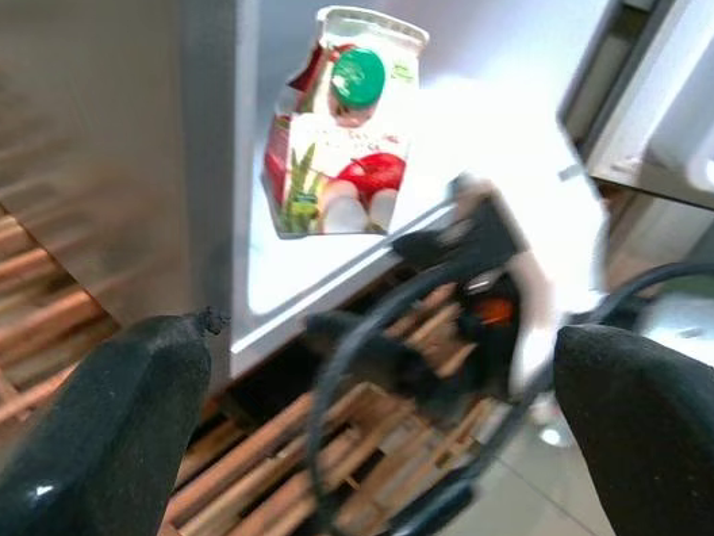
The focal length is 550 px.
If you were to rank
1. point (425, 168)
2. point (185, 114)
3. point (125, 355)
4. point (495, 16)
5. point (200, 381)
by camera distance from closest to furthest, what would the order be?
point (125, 355) < point (200, 381) < point (185, 114) < point (425, 168) < point (495, 16)

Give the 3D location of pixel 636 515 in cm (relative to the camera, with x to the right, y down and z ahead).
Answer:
(3.9, 3.5, 7.7)

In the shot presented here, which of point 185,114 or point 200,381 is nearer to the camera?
point 200,381

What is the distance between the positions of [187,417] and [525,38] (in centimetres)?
46.0

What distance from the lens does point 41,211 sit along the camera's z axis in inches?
11.64

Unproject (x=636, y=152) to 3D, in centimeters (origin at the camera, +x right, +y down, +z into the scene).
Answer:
(22.6, -9.4, 45.4)

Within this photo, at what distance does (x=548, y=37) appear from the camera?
449 millimetres

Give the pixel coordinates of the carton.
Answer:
(342, 134)

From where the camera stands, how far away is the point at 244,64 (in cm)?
16.9

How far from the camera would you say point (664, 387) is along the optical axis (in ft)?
0.239

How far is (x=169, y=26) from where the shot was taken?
15.6cm

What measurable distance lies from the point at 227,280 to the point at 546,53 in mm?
358

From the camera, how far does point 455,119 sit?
16.94 inches

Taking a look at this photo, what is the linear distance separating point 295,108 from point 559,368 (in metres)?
0.231

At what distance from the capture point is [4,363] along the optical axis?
0.851ft

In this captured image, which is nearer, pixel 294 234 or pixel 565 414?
pixel 565 414

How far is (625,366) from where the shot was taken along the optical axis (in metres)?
0.081

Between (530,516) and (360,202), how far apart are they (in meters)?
0.792
